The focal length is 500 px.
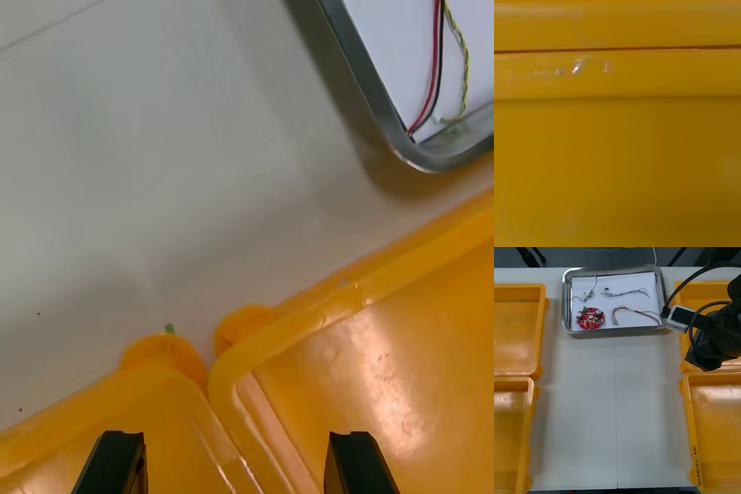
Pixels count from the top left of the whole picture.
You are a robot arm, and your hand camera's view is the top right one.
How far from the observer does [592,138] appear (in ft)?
0.778

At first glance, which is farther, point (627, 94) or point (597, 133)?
point (597, 133)

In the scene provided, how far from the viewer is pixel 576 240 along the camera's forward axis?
0.250 meters

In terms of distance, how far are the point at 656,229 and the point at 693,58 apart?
114mm

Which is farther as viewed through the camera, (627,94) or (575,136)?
(575,136)

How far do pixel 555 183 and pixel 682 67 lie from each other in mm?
100

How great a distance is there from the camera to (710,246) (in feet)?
0.856

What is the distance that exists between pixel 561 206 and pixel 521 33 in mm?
110

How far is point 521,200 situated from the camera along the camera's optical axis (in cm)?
24.1

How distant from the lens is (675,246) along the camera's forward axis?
0.848 feet

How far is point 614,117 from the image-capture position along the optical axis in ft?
0.774

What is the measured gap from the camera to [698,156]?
0.809 ft

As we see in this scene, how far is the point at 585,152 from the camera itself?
0.238m

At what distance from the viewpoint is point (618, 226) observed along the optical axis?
251mm

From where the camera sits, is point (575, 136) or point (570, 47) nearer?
point (570, 47)

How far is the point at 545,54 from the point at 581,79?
14 millimetres

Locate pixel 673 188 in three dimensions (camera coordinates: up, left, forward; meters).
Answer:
(-0.032, -0.027, 0.249)

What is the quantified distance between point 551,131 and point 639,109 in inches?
1.65

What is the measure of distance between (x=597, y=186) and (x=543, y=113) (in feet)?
0.148

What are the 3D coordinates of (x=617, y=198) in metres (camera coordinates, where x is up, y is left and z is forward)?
(-0.037, 0.000, 0.247)

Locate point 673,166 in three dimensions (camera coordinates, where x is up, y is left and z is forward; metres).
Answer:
(-0.021, -0.027, 0.246)
